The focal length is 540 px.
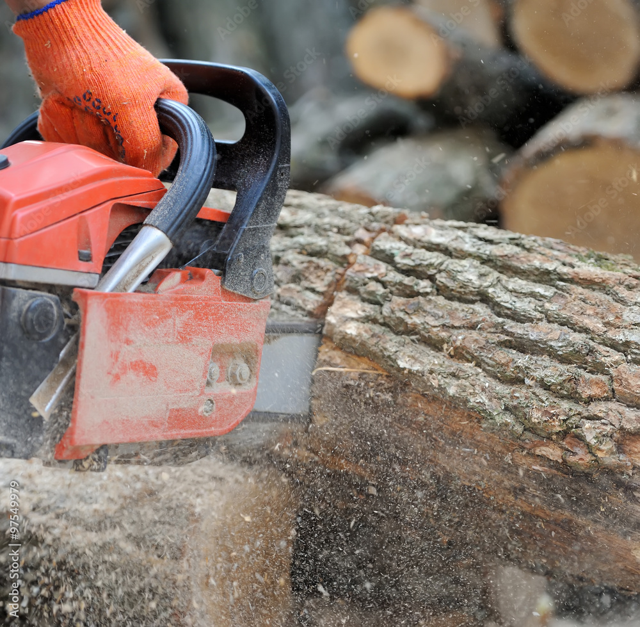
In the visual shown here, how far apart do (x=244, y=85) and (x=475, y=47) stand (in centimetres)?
208

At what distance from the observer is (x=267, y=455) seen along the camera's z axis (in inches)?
73.7

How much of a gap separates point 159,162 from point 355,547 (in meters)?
1.34

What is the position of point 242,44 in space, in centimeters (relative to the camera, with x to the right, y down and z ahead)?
(-80, -280, 568)

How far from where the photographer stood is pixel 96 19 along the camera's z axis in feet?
4.25

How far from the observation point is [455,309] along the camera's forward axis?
1846 mm

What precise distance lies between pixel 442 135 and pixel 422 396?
2.39 m

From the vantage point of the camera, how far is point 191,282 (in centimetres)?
136

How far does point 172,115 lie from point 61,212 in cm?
41

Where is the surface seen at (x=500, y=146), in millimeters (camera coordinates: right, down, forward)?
(1109, -1028, 3354)

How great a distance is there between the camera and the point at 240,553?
169cm

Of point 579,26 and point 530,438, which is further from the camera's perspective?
point 579,26

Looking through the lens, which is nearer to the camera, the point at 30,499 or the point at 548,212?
the point at 30,499

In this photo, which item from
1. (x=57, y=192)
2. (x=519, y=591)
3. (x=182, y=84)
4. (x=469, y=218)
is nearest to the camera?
(x=57, y=192)

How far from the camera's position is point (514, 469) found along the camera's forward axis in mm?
1648

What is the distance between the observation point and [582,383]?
1574mm

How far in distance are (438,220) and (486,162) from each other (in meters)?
1.37

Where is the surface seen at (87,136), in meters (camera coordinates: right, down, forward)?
(-0.60, -0.46, 1.41)

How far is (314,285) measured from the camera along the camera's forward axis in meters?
2.13

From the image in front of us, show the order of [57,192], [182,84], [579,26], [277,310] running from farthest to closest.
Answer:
[579,26] → [277,310] → [182,84] → [57,192]

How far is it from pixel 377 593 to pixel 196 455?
0.74m

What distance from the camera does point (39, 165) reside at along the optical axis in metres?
1.20

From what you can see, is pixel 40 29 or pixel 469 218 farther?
pixel 469 218
